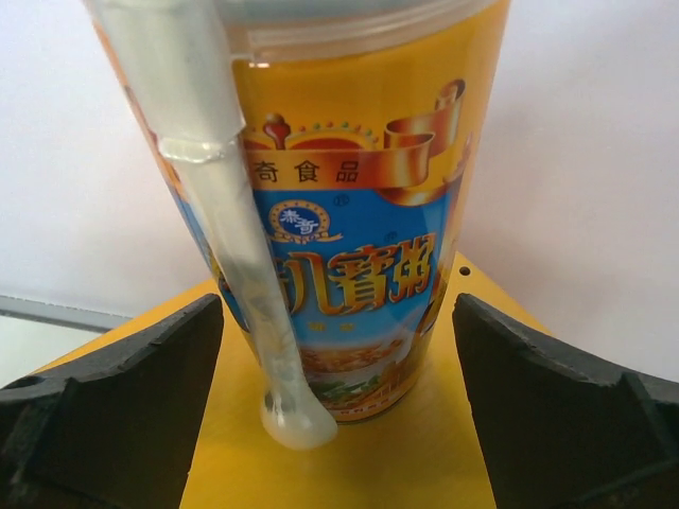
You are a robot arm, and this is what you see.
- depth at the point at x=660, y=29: 7.9 in
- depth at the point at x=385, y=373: 4.7 in
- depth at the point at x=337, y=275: 3.0 in
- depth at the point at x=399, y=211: 2.7 in
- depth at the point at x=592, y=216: 11.6 in
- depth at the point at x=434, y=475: 5.4 in
